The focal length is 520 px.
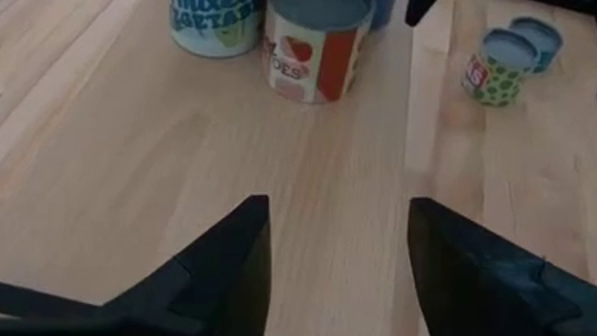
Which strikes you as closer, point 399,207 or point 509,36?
point 399,207

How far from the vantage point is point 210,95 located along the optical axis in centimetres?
31.8

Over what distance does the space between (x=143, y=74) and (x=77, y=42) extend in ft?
0.891

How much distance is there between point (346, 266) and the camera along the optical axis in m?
0.259

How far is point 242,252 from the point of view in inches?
3.09

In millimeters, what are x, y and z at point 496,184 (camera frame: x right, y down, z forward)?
(189, 16, 493)

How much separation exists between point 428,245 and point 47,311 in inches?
6.29

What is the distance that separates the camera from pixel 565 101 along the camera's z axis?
22.74 inches

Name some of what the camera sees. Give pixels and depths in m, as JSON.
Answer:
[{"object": "small red-and-white can", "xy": [317, 34], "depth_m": 0.287}]

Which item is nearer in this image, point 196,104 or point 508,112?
point 196,104

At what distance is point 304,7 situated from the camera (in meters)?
0.297

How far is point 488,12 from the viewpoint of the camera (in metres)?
0.668

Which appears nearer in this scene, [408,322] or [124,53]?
[124,53]

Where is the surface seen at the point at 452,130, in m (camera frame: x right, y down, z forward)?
(0.157, -0.039, 0.528)

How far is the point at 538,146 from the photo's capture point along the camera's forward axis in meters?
0.530

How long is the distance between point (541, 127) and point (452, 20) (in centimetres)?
18.8

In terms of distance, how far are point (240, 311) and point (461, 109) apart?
51.6 centimetres

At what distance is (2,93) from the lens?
1.602 feet
